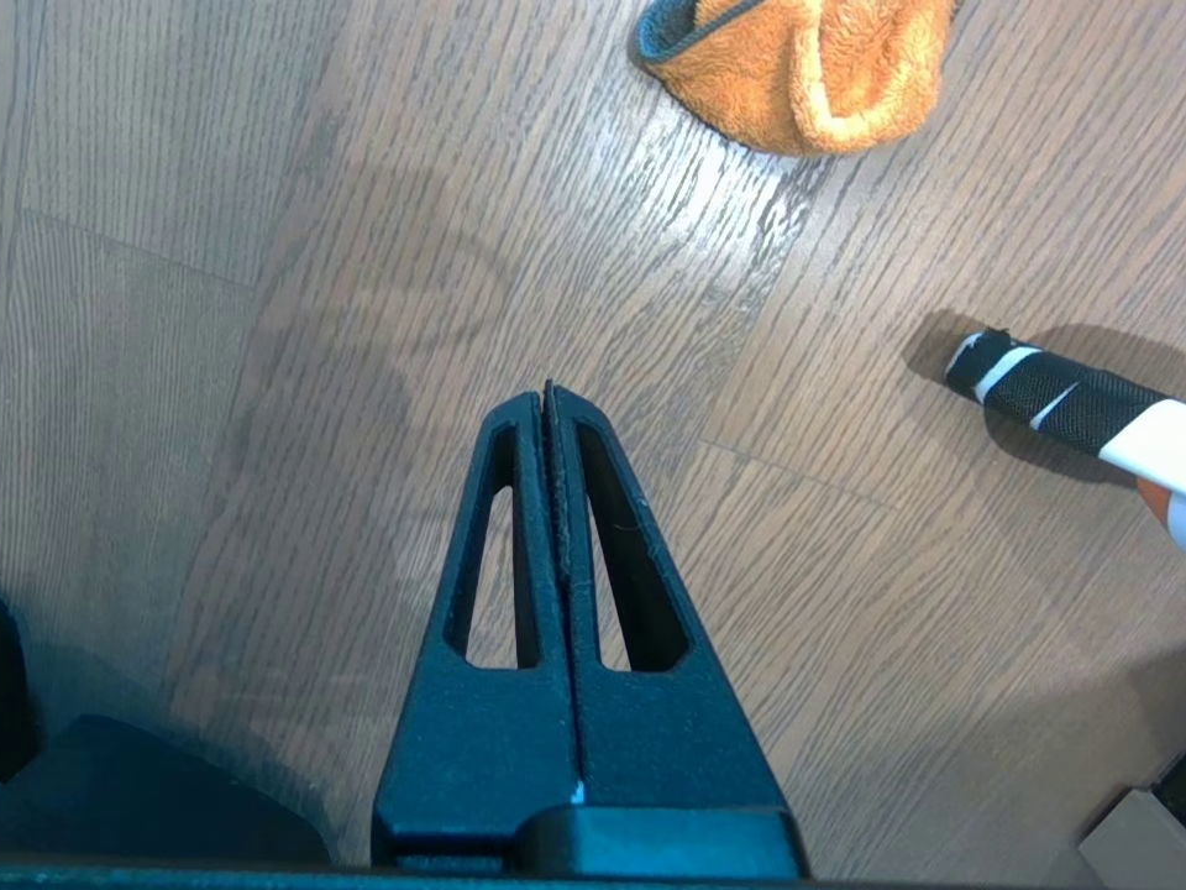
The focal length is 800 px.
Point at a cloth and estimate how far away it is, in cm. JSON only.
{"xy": [796, 67], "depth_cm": 32.6}
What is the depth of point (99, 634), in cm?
49.9
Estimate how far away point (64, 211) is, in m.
0.407
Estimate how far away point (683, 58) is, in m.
0.342
